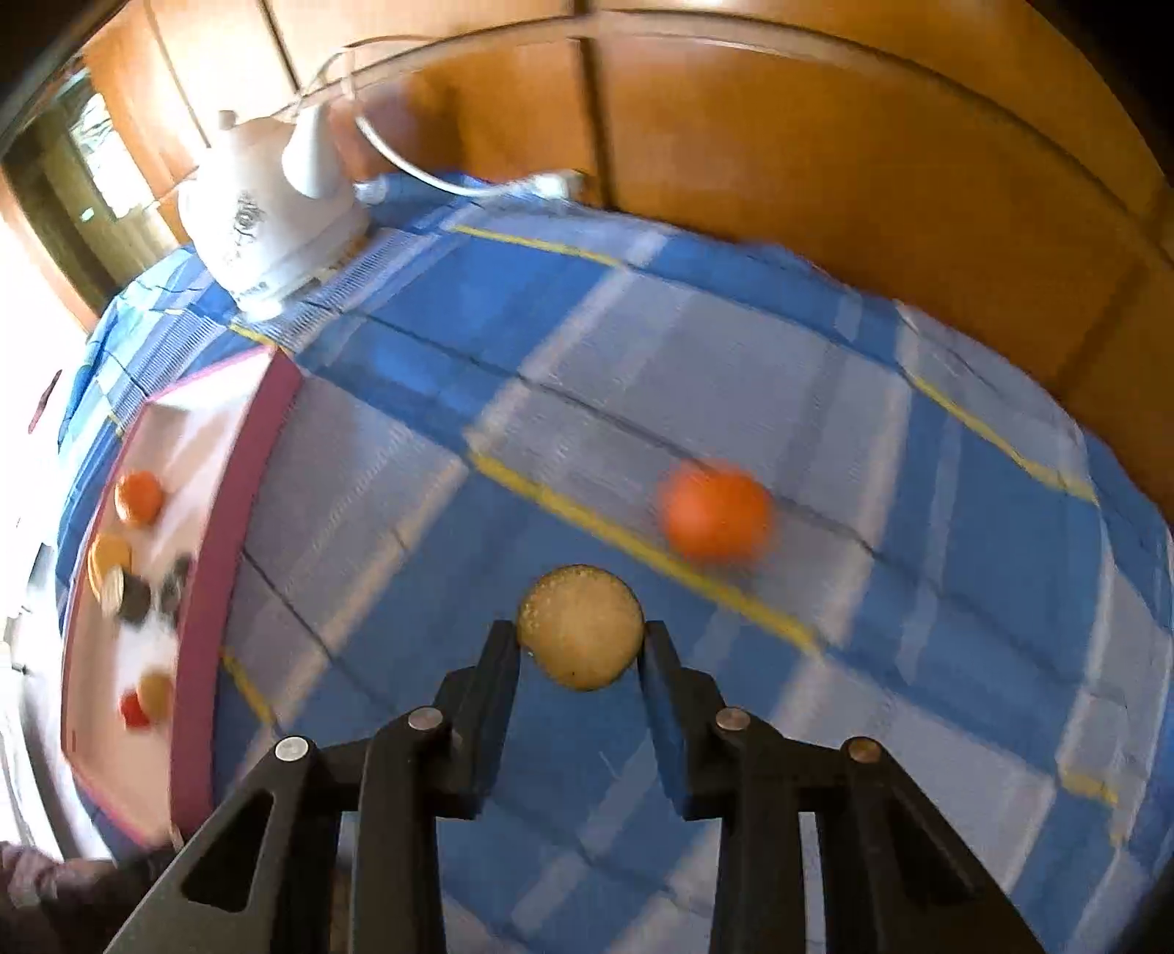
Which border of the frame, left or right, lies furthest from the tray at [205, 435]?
right
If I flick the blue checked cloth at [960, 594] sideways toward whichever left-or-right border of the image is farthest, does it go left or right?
left
